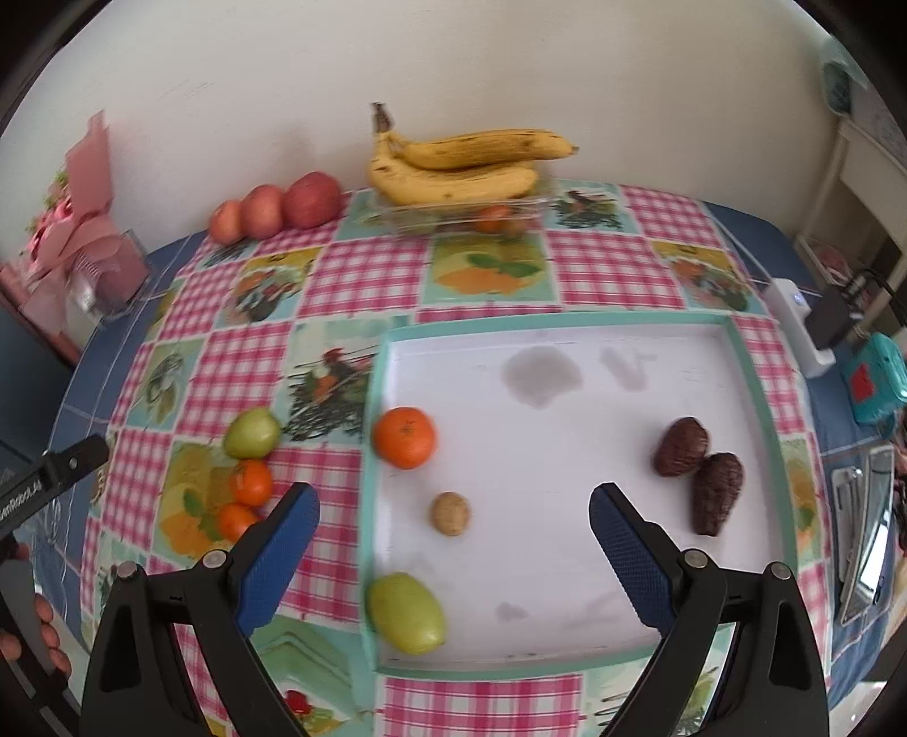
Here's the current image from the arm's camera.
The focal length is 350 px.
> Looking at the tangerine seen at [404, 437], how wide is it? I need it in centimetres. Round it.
4
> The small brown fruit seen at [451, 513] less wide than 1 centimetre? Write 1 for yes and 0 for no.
0
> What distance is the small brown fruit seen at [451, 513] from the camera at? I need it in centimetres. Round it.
19
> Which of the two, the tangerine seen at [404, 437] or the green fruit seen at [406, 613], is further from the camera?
tangerine
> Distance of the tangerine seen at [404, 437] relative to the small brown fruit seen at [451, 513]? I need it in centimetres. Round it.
5
